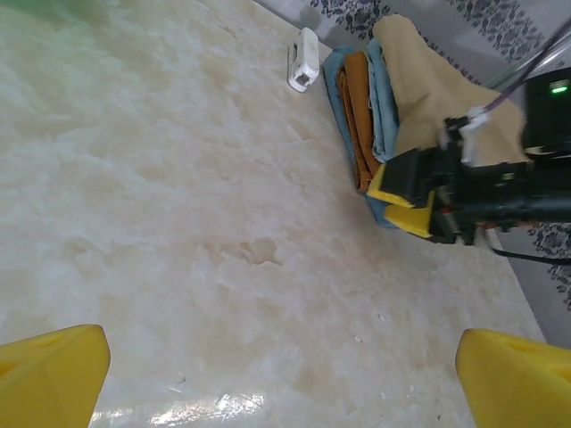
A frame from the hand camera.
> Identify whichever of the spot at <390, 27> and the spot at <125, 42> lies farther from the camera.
spot at <390, 27>
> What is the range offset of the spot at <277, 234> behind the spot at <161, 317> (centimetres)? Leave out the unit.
10.2
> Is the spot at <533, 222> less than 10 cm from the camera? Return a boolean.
False
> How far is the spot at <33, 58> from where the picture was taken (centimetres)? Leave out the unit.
27.0
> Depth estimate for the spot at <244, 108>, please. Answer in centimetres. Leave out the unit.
40.0
